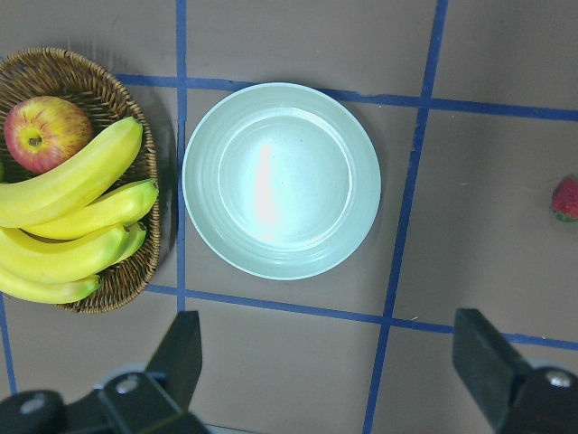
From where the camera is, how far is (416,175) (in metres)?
0.418

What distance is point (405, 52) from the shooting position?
38.7 cm

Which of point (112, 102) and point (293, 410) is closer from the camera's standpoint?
point (112, 102)

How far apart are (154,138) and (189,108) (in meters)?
0.050

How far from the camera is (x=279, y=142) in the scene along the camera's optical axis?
0.418m

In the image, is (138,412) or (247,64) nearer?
(138,412)

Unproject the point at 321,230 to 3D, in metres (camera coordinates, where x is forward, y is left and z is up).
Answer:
(0.437, -0.026, -0.015)

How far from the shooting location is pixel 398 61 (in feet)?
1.280

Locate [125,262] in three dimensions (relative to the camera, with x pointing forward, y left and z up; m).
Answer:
(0.469, 0.190, -0.052)

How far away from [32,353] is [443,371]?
1.692 ft

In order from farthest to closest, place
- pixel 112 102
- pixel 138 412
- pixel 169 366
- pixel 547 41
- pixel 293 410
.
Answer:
pixel 293 410, pixel 112 102, pixel 547 41, pixel 169 366, pixel 138 412

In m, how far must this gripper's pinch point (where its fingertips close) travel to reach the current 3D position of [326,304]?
0.320

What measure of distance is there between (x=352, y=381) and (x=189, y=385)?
408 millimetres

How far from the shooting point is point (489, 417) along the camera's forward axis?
0.381 ft

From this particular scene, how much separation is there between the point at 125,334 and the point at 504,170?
46.7 centimetres

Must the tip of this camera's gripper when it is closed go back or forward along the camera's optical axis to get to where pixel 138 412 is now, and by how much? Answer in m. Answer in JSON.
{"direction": "back", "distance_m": 0.071}

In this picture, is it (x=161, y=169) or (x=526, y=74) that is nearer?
(x=526, y=74)

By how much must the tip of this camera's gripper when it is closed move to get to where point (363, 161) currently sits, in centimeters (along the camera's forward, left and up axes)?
(24.5, -5.3, 9.1)

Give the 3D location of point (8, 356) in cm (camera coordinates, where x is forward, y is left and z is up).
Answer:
(55.6, 38.0, -18.6)

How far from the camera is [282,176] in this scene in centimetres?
42.9

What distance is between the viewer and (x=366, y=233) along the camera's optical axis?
0.418 metres

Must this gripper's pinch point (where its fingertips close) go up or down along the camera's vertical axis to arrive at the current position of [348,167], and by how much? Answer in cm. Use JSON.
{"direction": "up", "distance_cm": 8.6}

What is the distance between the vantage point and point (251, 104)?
40.2 cm

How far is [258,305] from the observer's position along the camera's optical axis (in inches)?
19.05

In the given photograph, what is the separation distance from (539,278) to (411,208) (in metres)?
0.152

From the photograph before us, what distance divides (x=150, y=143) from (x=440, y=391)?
0.419 meters

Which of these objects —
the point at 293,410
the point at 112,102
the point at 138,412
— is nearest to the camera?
the point at 138,412
